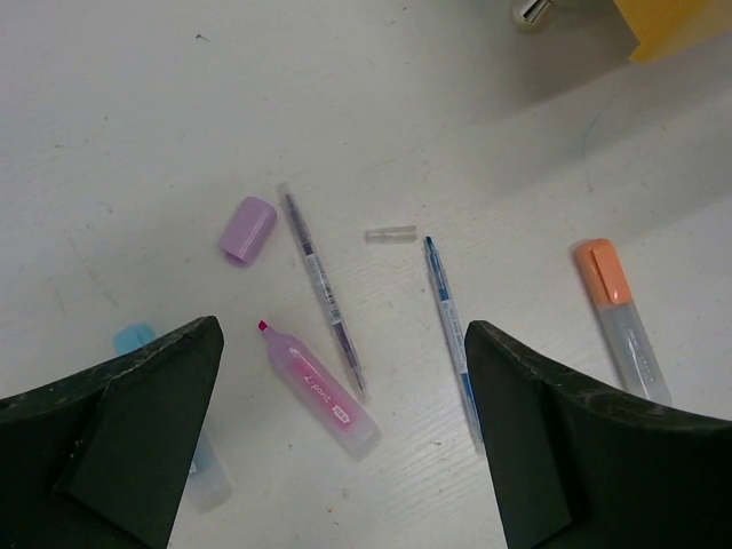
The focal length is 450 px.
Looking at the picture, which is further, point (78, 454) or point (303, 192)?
point (303, 192)

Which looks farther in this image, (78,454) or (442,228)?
(442,228)

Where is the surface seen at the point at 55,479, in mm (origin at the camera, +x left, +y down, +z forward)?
(48, 32, 70)

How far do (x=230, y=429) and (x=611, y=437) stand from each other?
0.258 meters

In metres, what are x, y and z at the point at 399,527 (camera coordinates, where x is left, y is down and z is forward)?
(-0.026, 0.156, 0.279)

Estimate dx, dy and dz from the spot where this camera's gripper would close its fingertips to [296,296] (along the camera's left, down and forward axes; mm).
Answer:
(35, -5, 148)

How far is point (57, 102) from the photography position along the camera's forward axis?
31.0 cm

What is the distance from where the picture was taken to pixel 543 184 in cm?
31.7

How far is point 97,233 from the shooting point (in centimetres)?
29.8

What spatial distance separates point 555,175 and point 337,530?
0.279 metres

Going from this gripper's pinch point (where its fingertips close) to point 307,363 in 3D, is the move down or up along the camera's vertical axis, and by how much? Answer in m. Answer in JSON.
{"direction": "down", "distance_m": 0.036}

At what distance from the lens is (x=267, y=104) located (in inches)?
12.48

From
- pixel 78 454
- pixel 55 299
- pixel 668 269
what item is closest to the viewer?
pixel 78 454

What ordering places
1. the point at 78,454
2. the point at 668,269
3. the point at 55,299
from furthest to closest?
1. the point at 668,269
2. the point at 55,299
3. the point at 78,454

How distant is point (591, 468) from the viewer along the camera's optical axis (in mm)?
70

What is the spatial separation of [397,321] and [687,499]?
244 mm

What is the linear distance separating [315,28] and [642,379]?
332 millimetres

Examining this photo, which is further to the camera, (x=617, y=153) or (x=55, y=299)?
(x=617, y=153)

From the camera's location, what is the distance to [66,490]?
73 mm

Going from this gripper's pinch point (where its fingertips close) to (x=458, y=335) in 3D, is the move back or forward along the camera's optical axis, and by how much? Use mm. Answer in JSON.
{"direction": "forward", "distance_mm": 143}

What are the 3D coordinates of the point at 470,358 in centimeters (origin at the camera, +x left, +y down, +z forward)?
(-3.7, 2.6, 14.6)

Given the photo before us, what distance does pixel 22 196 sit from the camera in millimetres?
299

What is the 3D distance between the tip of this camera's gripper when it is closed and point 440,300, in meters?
0.160

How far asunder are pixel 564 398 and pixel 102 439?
86mm

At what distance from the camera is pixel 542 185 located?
0.317 metres

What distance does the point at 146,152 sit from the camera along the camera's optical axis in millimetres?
308

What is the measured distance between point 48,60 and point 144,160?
0.104 m
